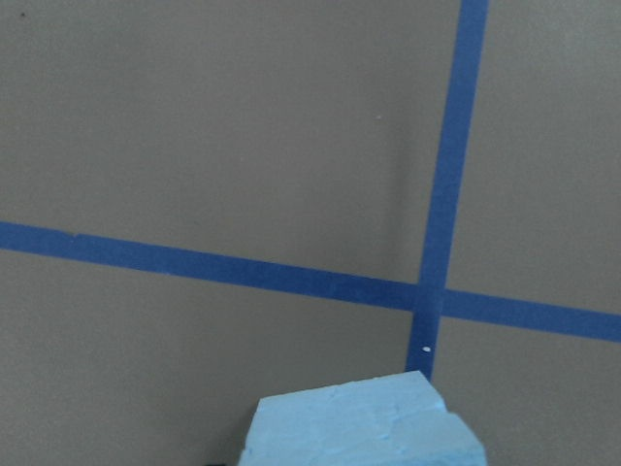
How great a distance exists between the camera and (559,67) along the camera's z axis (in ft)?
0.532

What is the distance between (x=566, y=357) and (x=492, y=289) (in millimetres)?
36

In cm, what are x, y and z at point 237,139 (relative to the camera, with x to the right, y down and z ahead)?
(-2.7, -3.5, 16.4)

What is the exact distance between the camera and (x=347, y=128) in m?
0.163

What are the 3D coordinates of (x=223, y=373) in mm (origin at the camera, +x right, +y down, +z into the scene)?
(-32, 50, 164)

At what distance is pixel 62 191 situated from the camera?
165mm

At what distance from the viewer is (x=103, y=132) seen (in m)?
0.164

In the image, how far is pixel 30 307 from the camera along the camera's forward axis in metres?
0.165

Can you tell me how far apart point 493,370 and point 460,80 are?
10.6cm

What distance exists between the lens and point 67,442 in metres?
0.164

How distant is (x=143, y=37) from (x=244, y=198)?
0.070 metres

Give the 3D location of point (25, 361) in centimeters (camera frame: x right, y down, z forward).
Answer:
(-10.5, 4.7, 16.5)

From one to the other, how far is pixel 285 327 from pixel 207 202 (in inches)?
2.12

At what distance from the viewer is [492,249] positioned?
16.3 centimetres

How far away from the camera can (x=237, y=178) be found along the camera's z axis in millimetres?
164

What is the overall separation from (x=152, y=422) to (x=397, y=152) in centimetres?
13.2

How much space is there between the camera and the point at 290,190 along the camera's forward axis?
163 millimetres

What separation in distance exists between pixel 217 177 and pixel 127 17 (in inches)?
2.64
